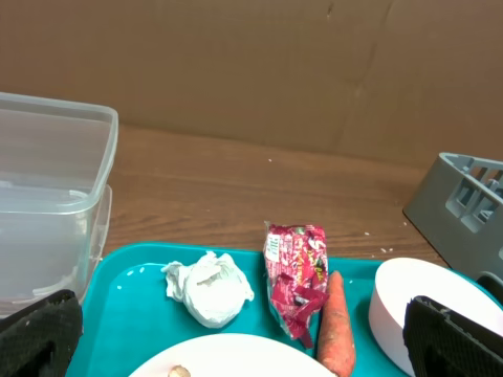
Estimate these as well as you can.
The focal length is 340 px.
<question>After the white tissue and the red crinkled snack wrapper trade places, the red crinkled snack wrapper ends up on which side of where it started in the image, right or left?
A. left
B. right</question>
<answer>A</answer>
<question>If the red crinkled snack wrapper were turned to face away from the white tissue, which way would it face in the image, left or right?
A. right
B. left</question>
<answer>A</answer>
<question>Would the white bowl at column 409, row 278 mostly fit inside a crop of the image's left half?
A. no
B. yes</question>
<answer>A</answer>
